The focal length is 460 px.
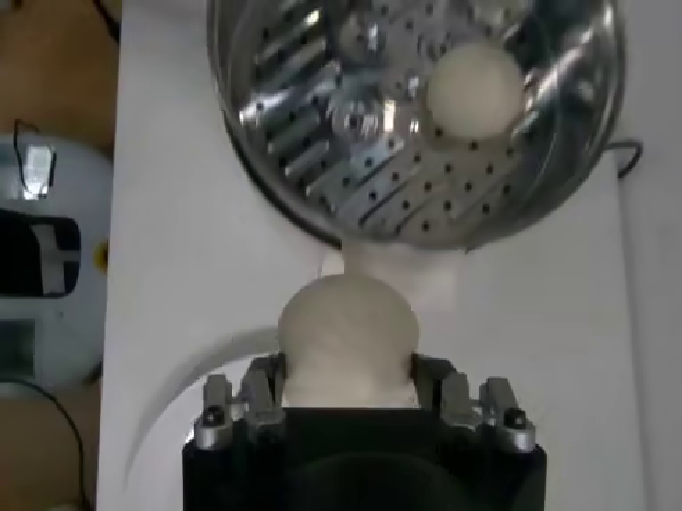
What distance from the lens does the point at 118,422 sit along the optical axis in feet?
1.507

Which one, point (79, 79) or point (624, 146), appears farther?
point (79, 79)

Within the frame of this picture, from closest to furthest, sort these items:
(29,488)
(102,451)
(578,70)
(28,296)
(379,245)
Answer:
(379,245)
(578,70)
(102,451)
(28,296)
(29,488)

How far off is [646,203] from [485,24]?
1.047ft

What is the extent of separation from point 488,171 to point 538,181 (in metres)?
0.040

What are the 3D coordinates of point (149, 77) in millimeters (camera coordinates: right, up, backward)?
(-220, 204, -512)

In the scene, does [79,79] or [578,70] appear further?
[79,79]

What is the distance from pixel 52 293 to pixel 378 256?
88.7 cm

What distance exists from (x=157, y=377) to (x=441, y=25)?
43.5cm

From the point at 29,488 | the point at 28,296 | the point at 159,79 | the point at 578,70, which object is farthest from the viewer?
the point at 29,488

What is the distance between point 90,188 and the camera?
973mm

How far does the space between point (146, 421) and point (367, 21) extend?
440 mm

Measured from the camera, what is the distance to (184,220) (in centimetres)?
49.5

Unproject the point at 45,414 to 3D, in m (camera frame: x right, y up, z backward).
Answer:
(-0.769, -0.412, -1.147)

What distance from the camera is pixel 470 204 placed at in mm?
378

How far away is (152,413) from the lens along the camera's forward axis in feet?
1.524

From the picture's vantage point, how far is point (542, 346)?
52.1cm

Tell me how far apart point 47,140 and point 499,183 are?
103.2 centimetres

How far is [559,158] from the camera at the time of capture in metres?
0.367

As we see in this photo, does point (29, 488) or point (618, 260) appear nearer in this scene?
point (618, 260)

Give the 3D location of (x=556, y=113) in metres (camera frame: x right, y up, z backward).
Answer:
(0.178, 0.118, -0.381)

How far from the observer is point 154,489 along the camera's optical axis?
1.457 ft

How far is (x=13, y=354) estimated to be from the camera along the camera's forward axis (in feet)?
3.052
